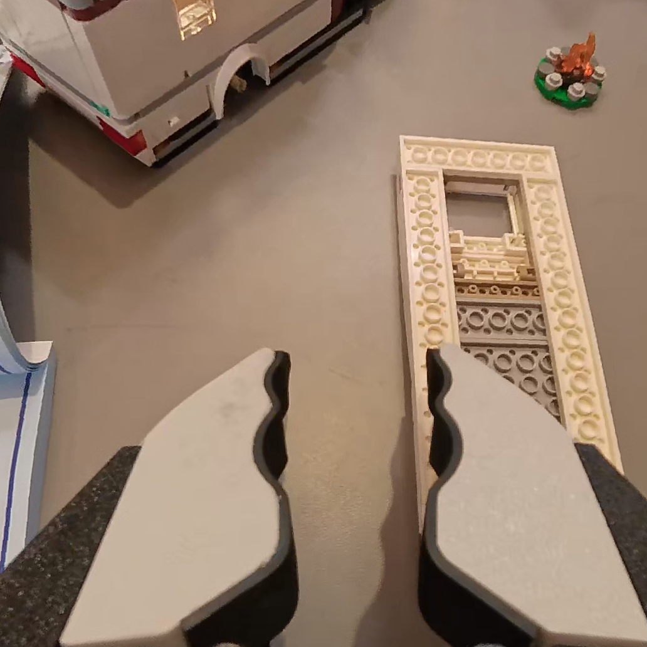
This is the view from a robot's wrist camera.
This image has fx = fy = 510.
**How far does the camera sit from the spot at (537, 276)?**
approx. 7.2 inches

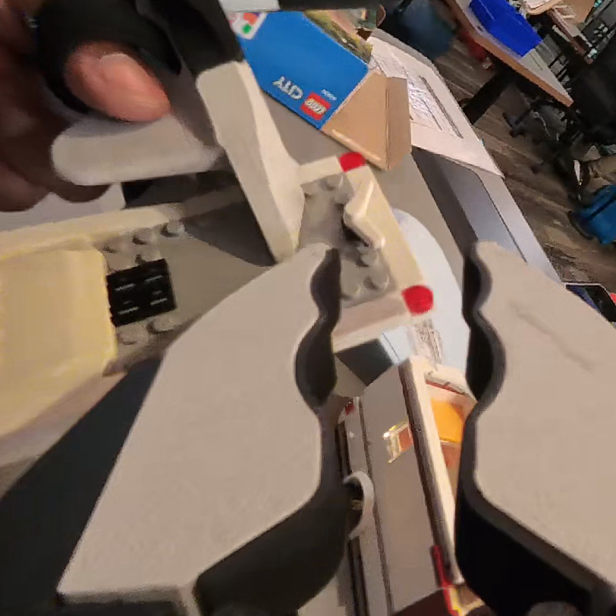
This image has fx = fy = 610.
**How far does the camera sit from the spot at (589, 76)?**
approx. 148.6 inches

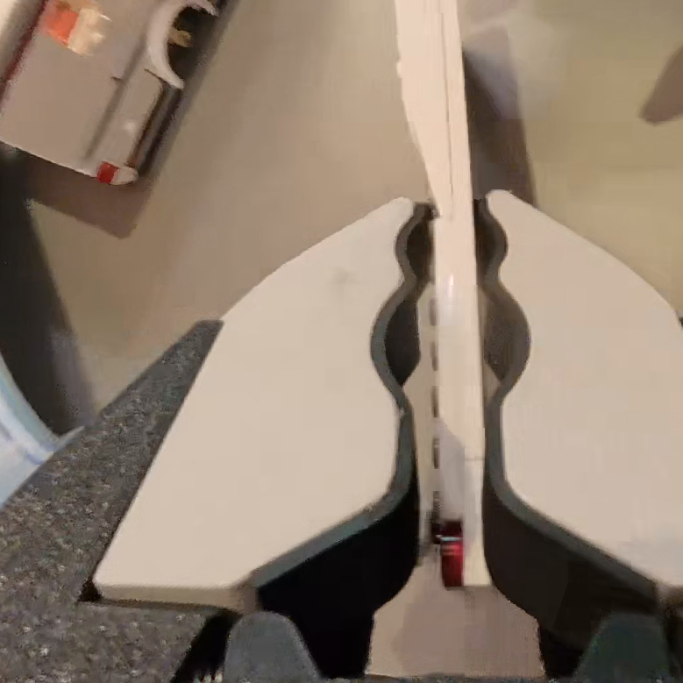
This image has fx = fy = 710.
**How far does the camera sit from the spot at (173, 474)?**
approx. 3.1 inches

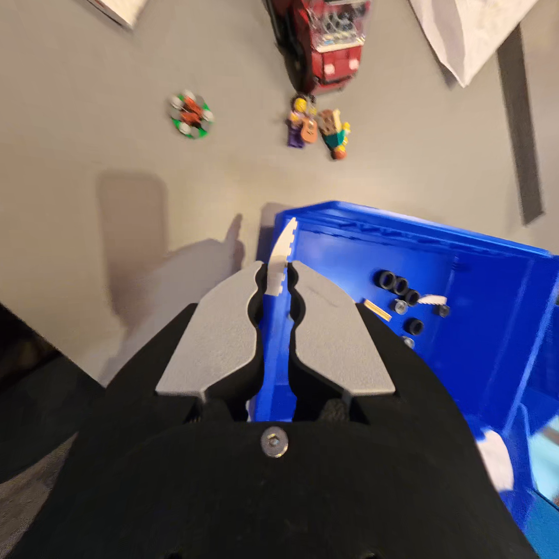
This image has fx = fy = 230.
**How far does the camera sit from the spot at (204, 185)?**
approx. 8.4 inches

